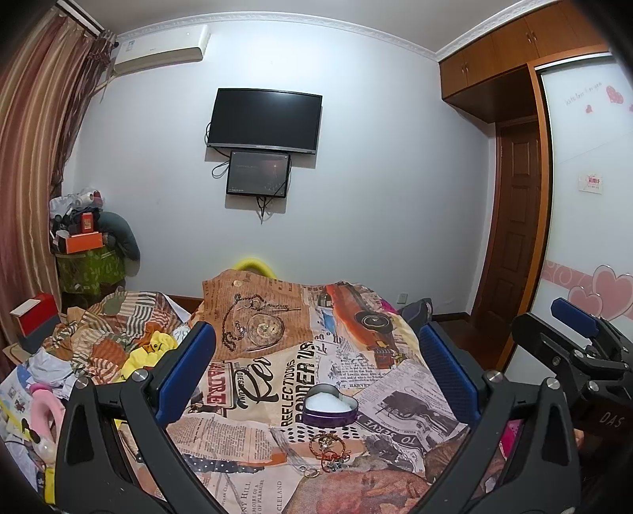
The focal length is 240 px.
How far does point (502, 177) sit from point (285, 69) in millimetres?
2085

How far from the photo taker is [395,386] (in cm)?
46.7

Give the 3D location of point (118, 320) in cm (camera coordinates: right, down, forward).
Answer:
(-89.5, 29.6, 79.7)

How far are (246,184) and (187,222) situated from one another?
50.4 centimetres

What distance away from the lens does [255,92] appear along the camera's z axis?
1340mm

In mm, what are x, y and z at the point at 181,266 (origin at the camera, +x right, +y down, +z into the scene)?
(-985, 87, 1571)

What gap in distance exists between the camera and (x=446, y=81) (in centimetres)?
150.7

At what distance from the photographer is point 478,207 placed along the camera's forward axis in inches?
75.71

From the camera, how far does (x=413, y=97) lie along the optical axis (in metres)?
1.59

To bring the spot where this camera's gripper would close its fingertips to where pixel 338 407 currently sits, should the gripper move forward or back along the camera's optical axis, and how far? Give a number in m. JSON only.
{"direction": "forward", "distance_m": 0.248}

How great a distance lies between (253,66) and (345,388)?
6.414 feet

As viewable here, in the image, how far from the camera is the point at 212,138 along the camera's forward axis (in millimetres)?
1359

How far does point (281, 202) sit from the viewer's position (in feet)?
5.30

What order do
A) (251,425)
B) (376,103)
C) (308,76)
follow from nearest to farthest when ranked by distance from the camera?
(251,425), (308,76), (376,103)

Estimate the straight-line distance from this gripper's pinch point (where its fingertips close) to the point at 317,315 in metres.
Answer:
0.76

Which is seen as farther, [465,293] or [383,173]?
[465,293]

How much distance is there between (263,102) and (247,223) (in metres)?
0.84

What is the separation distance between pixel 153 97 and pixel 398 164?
78.46 inches

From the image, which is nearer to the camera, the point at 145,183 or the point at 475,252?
the point at 145,183

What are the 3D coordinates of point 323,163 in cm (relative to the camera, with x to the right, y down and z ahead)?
(4.6, -62.8, 160.4)

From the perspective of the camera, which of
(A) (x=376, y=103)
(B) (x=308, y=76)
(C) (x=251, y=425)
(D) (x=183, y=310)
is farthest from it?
(A) (x=376, y=103)

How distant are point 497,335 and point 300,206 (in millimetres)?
2031

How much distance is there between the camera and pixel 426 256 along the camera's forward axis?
192.0 centimetres

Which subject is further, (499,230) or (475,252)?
(475,252)

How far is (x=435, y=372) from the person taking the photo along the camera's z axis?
3.50 inches

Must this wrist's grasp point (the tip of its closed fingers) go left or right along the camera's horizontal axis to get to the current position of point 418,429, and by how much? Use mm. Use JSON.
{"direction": "right", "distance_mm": 170}

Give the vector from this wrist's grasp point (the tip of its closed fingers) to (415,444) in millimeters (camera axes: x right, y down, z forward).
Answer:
(153, 260, 138)
